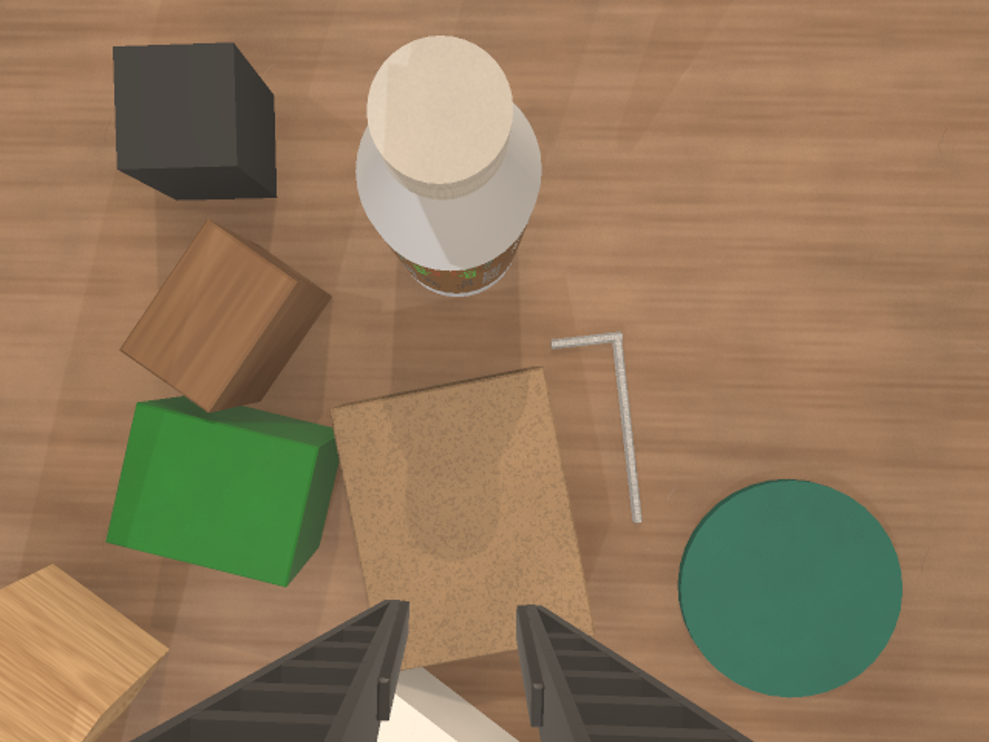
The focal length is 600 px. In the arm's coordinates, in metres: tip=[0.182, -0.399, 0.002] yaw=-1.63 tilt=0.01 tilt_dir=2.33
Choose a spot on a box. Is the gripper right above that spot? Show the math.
Box: pixel (462, 510)
Where the gripper would land: (467, 515)
Error right in the picture ≈ -0.002 m
Error up in the picture ≈ 0.002 m
Picture right, in the arm's axes = (cos(yaw), sin(yaw)) = (cos(-1.63), sin(-1.63)) = (-0.059, -0.998)
Picture up, in the arm's axes = (-sin(yaw), cos(yaw)) = (0.998, -0.059)
Move = error right × picture right + error up × picture up = -0.002 × (-0.059, -0.998) + 0.002 × (0.998, -0.059) = (0.002, 0.002) m
New position = tip + move = (0.182, -0.399) + (0.002, 0.002) = (0.184, -0.397) m
Distance to move = √(0.002² + 0.002²) = 0.003 m
Lined up (within 0.02 m)? 0.003 < 0.02, so yes
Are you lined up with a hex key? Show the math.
Hex key: pixel (623, 405)
Where the gripper would land: (467, 515)
Error right in the picture ≈ 0.064 m
Error up in the picture ≈ 0.042 m
Picture right, in the arm's axes = (cos(yaw), sin(yaw)) = (cos(-1.63), sin(-1.63)) = (-0.059, -0.998)
Picture up, in the arm's axes = (-sin(yaw), cos(yaw)) = (0.998, -0.059)
Move = error right × picture right + error up × picture up = 0.064 × (-0.059, -0.998) + 0.042 × (0.998, -0.059) = (0.038, -0.066) m
New position = tip + move = (0.182, -0.399) + (0.038, -0.066) = (0.220, -0.465) m
Distance to move = √(0.038² + (-0.066)²) = 0.076 m
Lined up (within 0.02 m)? 0.076 ≥ 0.02, so no
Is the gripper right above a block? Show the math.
Block: pixel (224, 489)
Where the gripper would land: (467, 515)
Error right in the picture ≈ -0.087 m
Error up in the picture ≈ 0.011 m
Picture right, in the arm's axes = (cos(yaw), sin(yaw)) = (cos(-1.63), sin(-1.63)) = (-0.059, -0.998)
Picture up, in the arm's axes = (-sin(yaw), cos(yaw)) = (0.998, -0.059)
Move = error right × picture right + error up × picture up = -0.087 × (-0.059, -0.998) + 0.011 × (0.998, -0.059) = (0.016, 0.086) m
New position = tip + move = (0.182, -0.399) + (0.016, 0.086) = (0.198, -0.313) m
Distance to move = √(0.016² + 0.086²) = 0.087 m
Lined up (within 0.02 m)? 0.087 ≥ 0.02, so no
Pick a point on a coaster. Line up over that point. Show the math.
Coaster: pixel (790, 588)
Where the gripper would land: (467, 515)
Error right in the picture ≈ 0.135 m
Error up in the picture ≈ -0.033 m
Picture right, in the arm's axes = (cos(yaw), sin(yaw)) = (cos(-1.63), sin(-1.63)) = (-0.059, -0.998)
Picture up, in the arm's axes = (-sin(yaw), cos(yaw)) = (0.998, -0.059)
Move = error right × picture right + error up × picture up = 0.135 × (-0.059, -0.998) + (-0.033) × (0.998, -0.059) = (-0.041, -0.133) m
New position = tip + move = (0.182, -0.399) + (-0.041, -0.133) = (0.141, -0.532) m
Distance to move = √((-0.041)² + (-0.133)²) = 0.139 m
Already lined up (within 0.02 m)? 0.139 ≥ 0.02, so no
